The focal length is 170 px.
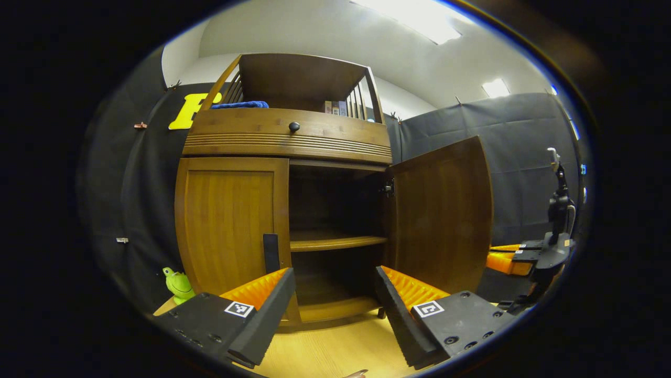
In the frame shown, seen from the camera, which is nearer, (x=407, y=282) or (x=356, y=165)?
(x=407, y=282)

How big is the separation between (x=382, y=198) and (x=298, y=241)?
0.28m

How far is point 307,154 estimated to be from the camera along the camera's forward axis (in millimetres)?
375

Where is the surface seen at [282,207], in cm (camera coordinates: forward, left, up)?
(33.9, 10.7, -4.0)

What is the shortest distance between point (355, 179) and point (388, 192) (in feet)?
0.67

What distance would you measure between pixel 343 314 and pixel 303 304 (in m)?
0.14

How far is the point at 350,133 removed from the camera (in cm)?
42.3

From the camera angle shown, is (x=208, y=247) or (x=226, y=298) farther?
(x=208, y=247)

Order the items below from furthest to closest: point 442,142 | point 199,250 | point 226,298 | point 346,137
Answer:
point 442,142, point 346,137, point 199,250, point 226,298

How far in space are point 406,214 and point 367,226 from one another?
18.4 cm

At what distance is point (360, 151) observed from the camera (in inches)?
16.58

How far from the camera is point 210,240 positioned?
27.7cm

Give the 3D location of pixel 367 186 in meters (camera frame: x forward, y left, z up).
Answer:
(0.569, -0.118, 0.016)

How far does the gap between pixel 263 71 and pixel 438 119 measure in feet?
4.20

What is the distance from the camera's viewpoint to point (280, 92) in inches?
28.72

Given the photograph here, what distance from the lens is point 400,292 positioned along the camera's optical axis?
0.291 ft

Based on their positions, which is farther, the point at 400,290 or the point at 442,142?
the point at 442,142

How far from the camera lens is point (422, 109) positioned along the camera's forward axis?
1956mm

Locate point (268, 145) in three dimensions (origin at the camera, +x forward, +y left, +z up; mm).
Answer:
(348, 149, 117)

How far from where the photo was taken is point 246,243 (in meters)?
0.30

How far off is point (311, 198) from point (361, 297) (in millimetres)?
503

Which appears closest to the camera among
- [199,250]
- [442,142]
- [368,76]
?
[199,250]

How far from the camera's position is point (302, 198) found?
714 mm
